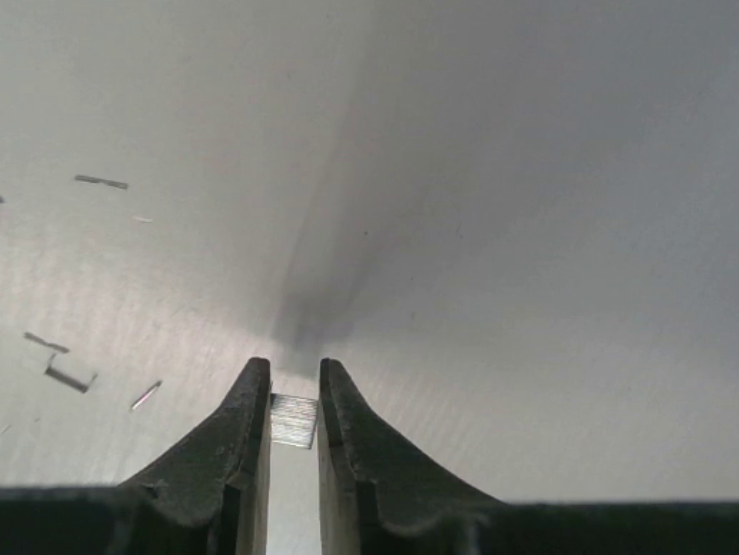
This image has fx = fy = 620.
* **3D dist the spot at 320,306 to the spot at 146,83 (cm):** 6.7
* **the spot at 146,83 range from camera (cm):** 13.6
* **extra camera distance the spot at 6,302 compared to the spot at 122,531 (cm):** 11.8
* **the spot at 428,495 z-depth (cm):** 7.2
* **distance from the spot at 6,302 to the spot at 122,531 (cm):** 14.3
